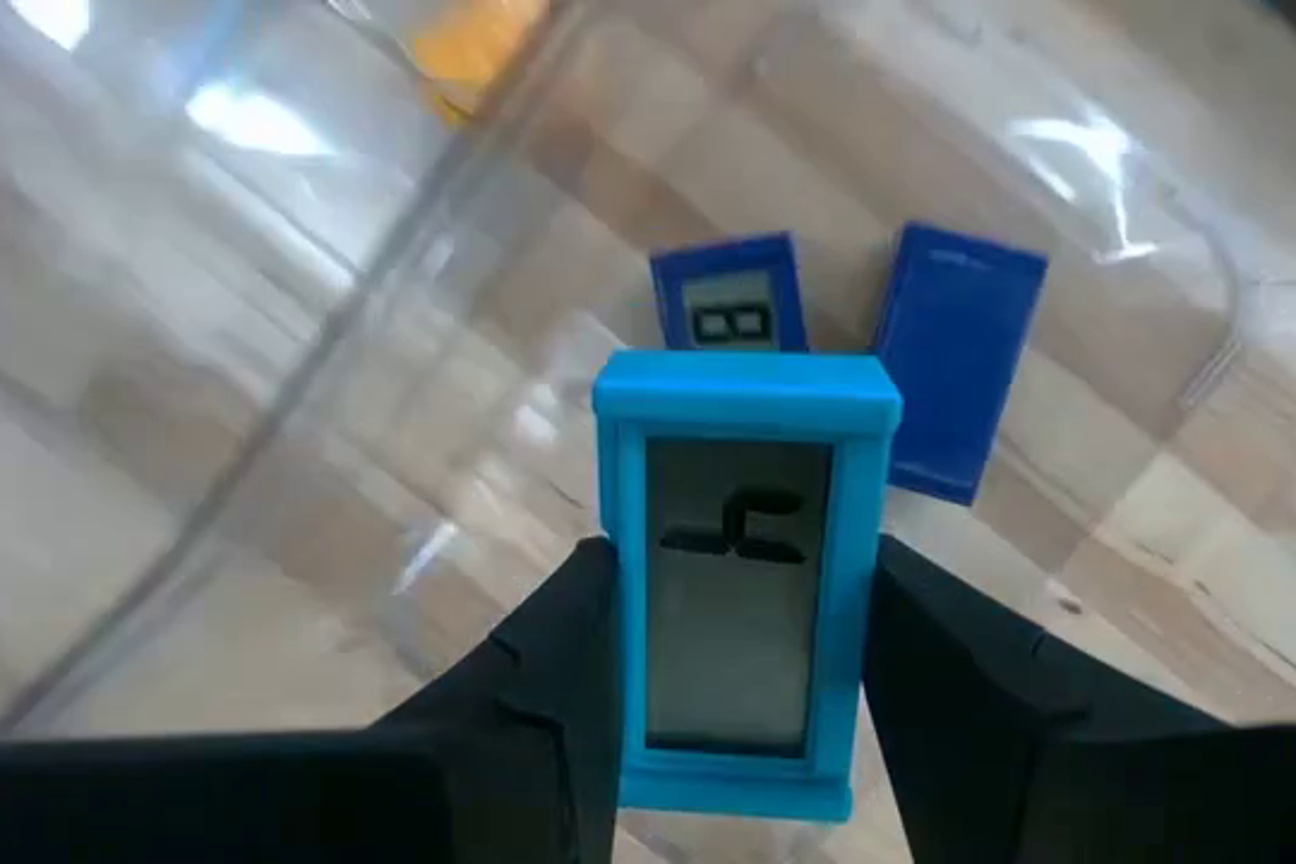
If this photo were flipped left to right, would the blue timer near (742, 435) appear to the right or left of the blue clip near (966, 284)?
Right.

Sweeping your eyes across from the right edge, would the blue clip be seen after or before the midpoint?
Before.

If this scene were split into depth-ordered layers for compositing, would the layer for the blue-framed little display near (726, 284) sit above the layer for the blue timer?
No.

